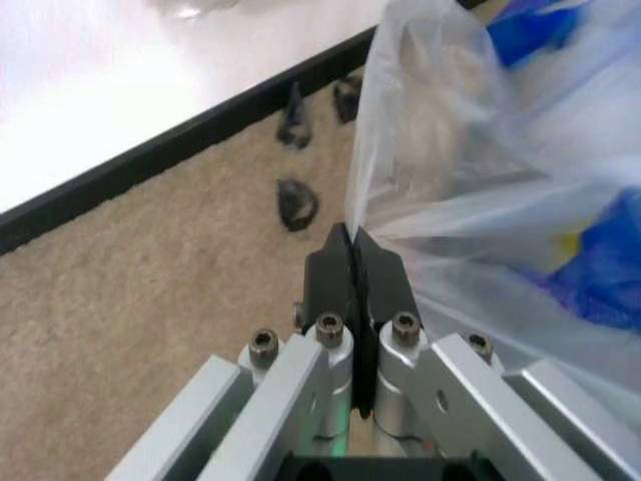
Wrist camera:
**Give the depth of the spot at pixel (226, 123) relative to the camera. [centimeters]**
Around 47.6 centimeters.

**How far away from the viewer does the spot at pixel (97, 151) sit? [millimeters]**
About 405 millimeters from the camera.

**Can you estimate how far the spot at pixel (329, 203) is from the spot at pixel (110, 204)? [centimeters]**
About 31.1 centimeters apart.

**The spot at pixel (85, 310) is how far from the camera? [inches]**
About 16.3 inches.

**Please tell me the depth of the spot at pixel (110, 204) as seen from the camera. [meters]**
It's about 0.457 meters away.

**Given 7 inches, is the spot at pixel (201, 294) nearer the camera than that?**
No.

